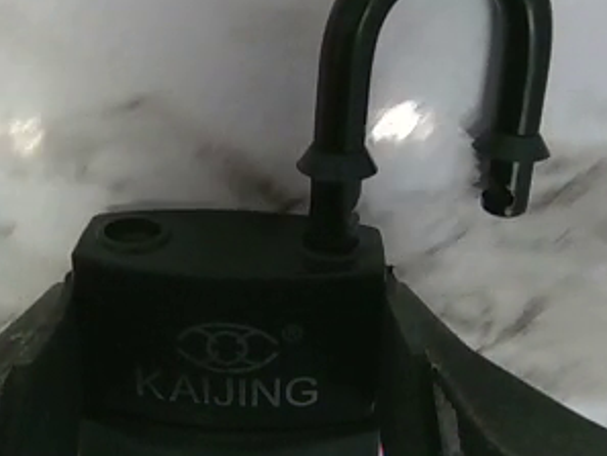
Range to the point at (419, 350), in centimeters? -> 11
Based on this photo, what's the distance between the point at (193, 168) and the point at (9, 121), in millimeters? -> 33
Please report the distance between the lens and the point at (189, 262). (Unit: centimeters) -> 13
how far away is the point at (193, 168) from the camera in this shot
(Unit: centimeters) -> 15
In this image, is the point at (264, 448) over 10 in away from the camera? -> no
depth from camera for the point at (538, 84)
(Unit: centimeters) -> 14
